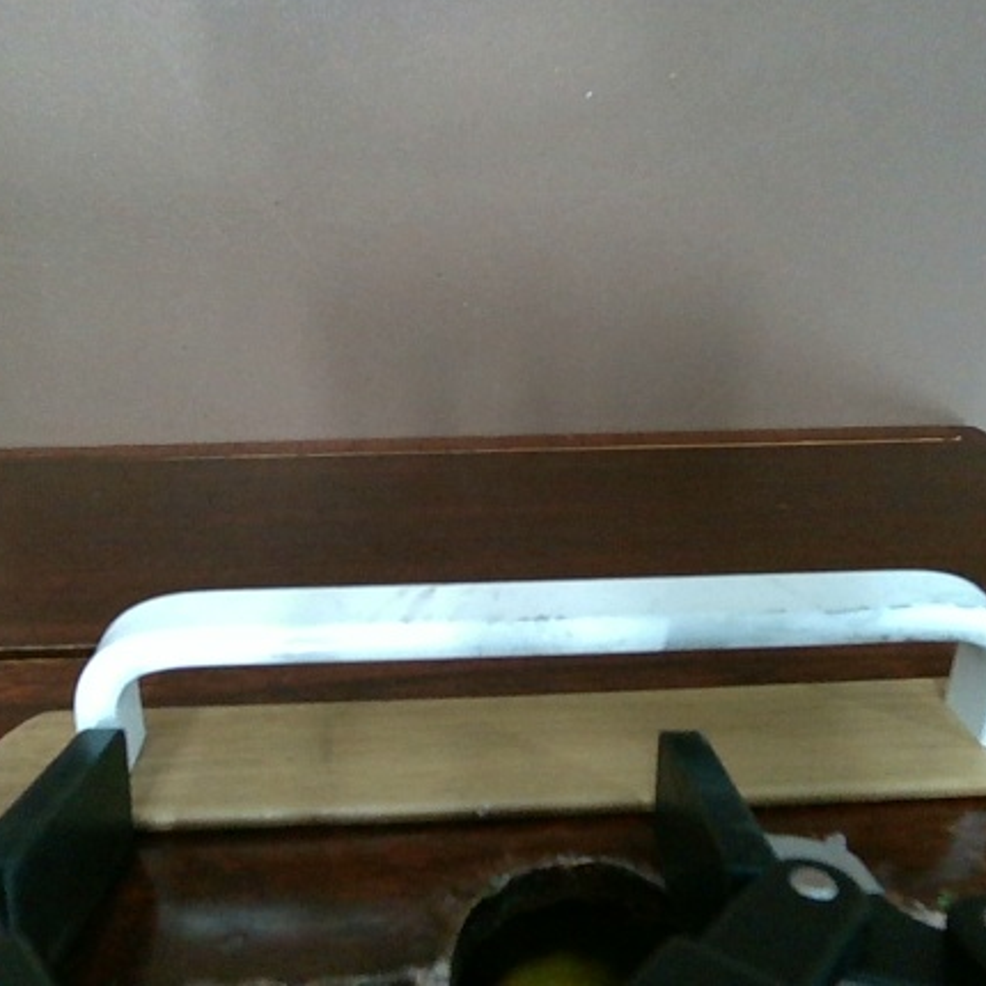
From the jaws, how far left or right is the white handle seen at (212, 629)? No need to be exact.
Left: 3 cm.
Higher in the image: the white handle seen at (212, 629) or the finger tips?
The white handle seen at (212, 629).
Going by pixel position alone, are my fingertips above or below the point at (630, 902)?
Above.
